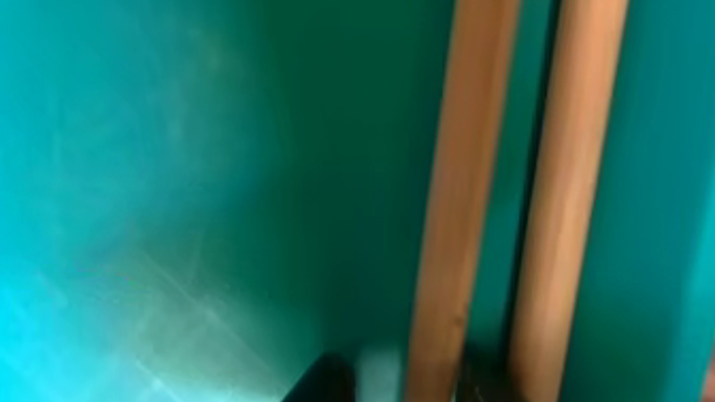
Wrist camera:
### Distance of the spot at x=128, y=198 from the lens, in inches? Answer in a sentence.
From the viewpoint of this photo, the spot at x=128, y=198 is 3.6 inches away.

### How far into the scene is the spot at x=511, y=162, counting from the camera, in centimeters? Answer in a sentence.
The spot at x=511, y=162 is at a depth of 8.7 centimeters.

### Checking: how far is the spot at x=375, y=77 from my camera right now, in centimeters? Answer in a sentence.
The range from the camera to the spot at x=375, y=77 is 8.5 centimeters.

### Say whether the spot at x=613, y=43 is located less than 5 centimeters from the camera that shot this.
no

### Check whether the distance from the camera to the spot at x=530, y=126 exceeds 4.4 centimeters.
yes

